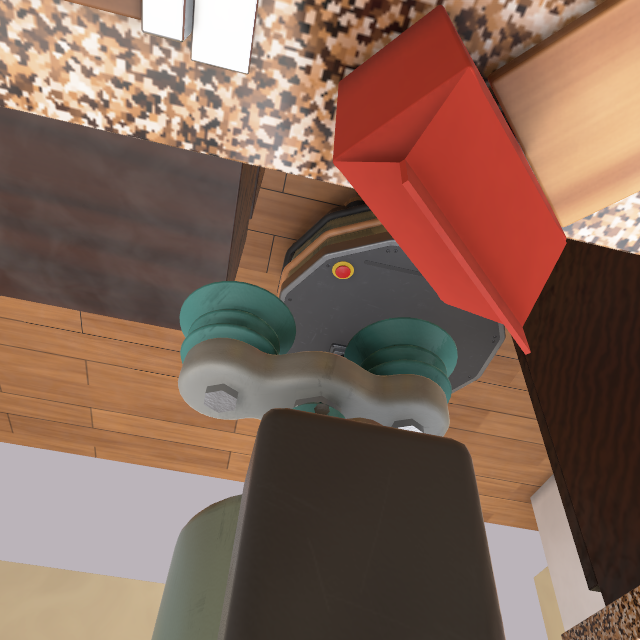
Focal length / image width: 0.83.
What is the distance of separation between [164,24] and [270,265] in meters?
1.246

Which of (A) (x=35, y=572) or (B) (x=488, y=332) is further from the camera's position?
(A) (x=35, y=572)

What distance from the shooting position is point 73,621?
110.29 inches

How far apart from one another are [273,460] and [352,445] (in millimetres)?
11

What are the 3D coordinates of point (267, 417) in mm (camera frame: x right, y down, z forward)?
(-7, 14, 75)

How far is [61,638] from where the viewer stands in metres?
2.737

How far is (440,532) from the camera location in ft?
0.220

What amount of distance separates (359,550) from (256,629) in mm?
15

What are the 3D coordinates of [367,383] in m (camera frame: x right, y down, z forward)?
(0.012, 0.016, 0.134)

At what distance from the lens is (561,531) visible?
77.79 inches

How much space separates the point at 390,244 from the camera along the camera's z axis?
1.119 m

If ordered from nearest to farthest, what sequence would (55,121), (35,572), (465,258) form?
(465,258)
(55,121)
(35,572)

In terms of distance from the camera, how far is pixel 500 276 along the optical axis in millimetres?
201

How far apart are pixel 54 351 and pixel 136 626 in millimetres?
1869

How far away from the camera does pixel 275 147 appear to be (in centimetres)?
30.0

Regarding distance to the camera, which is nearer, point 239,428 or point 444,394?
point 444,394

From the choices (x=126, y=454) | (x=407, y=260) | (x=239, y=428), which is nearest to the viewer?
(x=407, y=260)

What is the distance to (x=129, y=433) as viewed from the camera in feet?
6.774

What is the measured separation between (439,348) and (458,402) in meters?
1.769

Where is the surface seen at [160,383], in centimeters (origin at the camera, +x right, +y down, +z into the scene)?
(-55.2, 22.0, 185.4)

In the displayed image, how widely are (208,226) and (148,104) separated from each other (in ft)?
0.714

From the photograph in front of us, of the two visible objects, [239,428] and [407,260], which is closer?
[407,260]

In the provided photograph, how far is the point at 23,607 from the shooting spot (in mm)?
2797
